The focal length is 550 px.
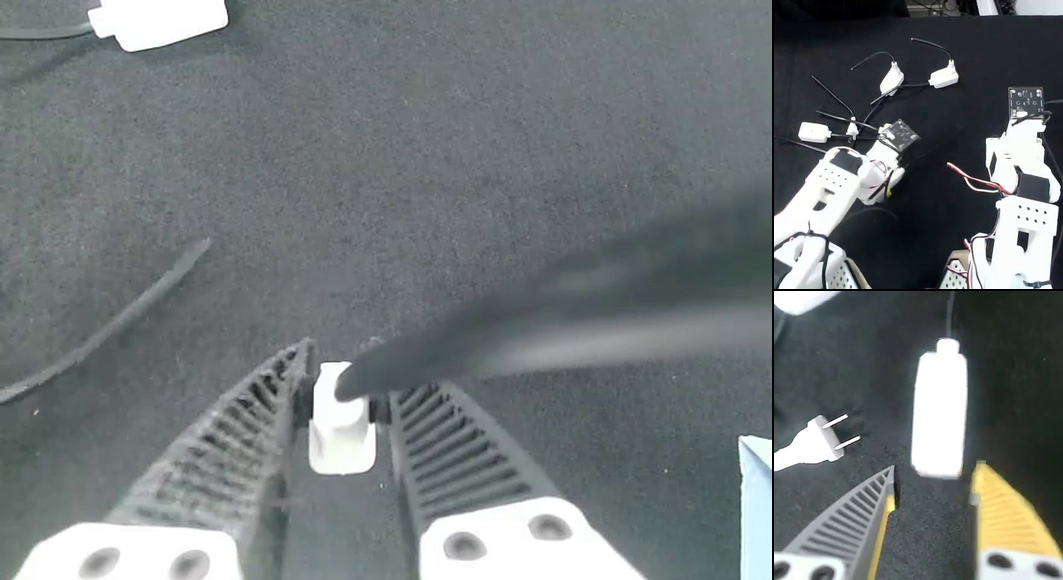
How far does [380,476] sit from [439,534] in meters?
0.14

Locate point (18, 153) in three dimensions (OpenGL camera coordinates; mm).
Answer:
(-149, 53, -227)

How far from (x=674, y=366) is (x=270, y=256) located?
0.18 m

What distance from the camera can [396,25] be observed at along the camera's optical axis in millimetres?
264

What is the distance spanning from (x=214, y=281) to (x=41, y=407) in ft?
0.25

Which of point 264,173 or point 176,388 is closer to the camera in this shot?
point 176,388

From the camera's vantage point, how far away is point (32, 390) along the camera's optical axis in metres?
0.21

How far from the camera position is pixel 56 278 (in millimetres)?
216

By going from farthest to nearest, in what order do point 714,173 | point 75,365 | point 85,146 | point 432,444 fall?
1. point 714,173
2. point 85,146
3. point 75,365
4. point 432,444

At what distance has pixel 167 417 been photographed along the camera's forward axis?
0.685ft

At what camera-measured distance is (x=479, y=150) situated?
0.25 m

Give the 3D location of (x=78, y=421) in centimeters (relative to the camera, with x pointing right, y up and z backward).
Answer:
(-11.2, -5.2, -20.5)

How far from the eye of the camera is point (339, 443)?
11.9cm

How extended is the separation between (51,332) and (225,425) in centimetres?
15.0

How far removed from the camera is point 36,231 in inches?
8.66

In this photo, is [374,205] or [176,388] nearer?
[176,388]

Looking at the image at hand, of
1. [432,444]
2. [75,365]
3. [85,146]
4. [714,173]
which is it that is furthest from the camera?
[714,173]

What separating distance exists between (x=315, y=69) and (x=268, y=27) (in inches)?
1.17

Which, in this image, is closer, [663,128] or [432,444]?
[432,444]

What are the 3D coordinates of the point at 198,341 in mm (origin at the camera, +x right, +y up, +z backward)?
(-71, -23, -217)

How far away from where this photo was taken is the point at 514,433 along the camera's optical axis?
0.728 ft

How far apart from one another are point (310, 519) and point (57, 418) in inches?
3.99

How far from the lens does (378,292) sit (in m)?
0.23
